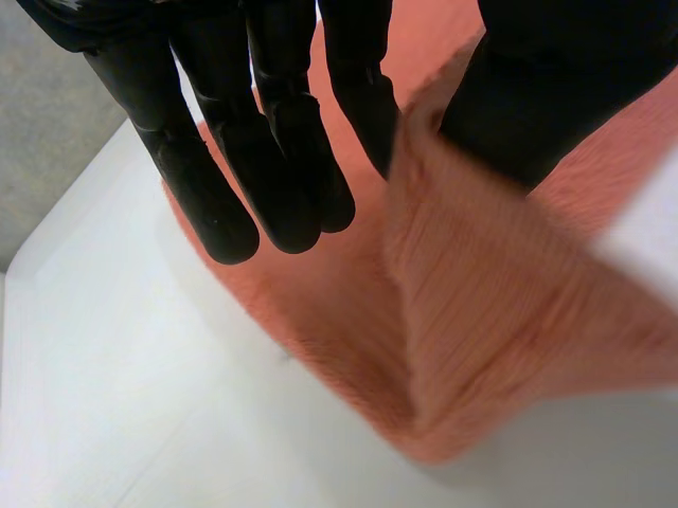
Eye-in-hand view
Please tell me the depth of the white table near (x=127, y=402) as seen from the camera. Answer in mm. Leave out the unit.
297

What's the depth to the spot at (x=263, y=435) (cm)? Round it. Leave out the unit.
23

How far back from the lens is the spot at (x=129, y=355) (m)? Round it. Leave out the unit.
0.32

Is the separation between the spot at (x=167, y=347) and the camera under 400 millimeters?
yes

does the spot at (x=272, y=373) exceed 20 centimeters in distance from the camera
yes

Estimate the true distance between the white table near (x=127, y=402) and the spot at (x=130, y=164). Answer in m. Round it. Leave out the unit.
0.32

